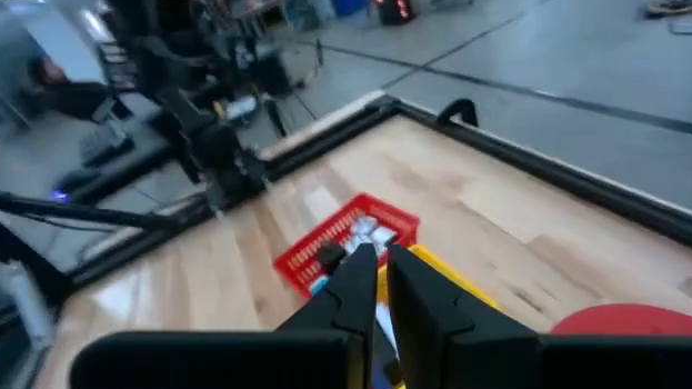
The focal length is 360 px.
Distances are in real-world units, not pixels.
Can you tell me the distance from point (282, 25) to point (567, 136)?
14.499 feet

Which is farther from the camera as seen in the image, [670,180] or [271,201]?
[670,180]

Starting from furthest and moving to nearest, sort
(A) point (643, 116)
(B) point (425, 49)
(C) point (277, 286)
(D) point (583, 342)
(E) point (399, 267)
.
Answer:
(B) point (425, 49)
(A) point (643, 116)
(C) point (277, 286)
(E) point (399, 267)
(D) point (583, 342)

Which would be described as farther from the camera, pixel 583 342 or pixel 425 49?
pixel 425 49

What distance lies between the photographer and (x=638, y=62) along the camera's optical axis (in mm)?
2197

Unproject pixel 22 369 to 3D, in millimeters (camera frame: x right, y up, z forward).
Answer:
(-483, -261, 538)

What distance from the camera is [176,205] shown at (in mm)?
783

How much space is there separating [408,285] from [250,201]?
0.644 metres

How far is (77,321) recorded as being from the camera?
57.7 cm

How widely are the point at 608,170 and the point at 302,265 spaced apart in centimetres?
170.0

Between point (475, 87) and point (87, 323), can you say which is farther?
point (475, 87)

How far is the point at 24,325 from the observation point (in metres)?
0.629

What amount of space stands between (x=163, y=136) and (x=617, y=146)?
6.356 feet

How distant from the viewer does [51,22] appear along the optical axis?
12.516 feet

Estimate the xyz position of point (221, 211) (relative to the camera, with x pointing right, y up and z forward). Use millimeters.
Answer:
(-234, -32, 680)

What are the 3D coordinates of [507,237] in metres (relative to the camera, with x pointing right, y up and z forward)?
(0.187, -0.050, 0.417)

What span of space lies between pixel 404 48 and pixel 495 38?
983 mm

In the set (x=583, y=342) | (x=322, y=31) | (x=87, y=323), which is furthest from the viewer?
(x=322, y=31)

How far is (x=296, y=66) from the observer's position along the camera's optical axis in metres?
4.464

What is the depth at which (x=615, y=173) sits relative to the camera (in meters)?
1.572

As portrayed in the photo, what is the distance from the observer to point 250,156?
0.726 m

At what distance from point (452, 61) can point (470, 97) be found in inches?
31.31

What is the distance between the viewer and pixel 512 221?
1.414 feet
